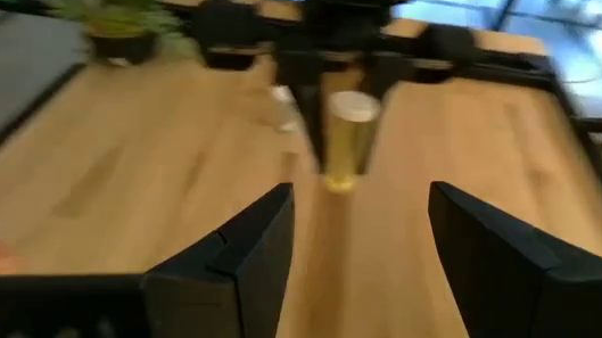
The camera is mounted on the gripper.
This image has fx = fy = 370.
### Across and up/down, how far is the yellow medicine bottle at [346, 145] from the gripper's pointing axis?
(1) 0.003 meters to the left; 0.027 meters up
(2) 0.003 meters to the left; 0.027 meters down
2

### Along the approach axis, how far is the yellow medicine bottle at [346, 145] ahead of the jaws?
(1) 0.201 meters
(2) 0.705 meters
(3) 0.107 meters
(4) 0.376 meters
3

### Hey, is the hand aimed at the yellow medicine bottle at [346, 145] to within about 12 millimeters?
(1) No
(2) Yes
1

